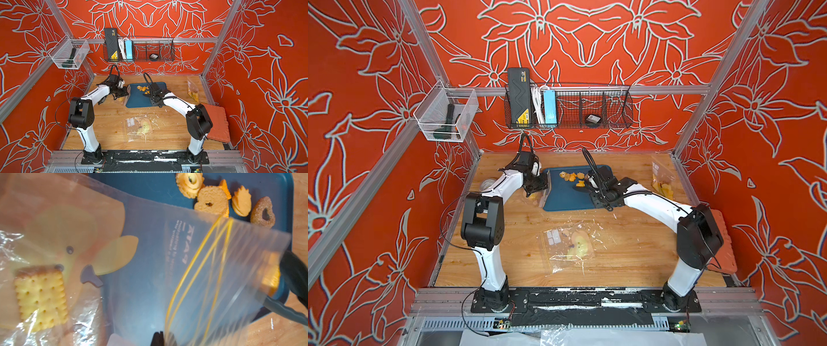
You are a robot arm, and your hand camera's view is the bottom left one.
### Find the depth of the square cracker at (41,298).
It's 12.5 centimeters away.

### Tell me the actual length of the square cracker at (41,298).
around 4.9 centimeters

